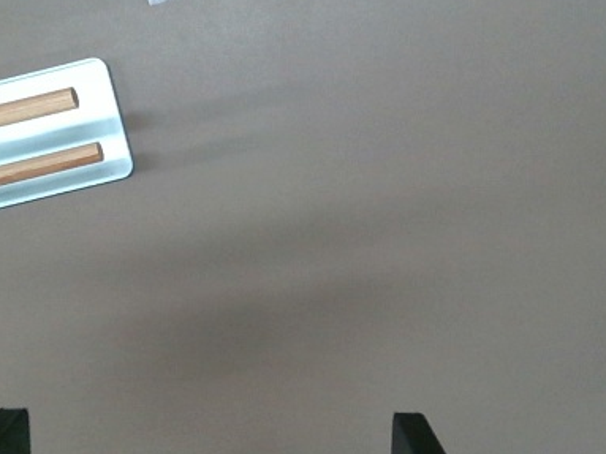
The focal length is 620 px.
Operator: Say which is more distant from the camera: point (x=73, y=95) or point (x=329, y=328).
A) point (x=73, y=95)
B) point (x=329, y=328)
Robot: B
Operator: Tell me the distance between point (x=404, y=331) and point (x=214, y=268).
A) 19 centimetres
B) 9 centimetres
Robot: A
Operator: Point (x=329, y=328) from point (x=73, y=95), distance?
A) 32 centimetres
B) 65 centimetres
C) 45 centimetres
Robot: A
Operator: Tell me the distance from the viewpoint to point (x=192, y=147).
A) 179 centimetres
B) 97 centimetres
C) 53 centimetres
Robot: C
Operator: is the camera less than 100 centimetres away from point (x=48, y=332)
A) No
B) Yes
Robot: B
